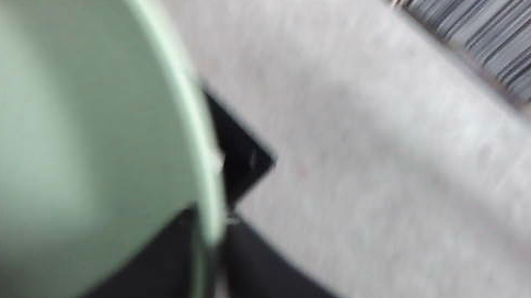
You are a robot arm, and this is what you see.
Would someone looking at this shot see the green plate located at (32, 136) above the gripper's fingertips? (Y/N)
Y

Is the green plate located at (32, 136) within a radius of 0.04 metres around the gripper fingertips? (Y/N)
N

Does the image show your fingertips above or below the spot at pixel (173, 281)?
above

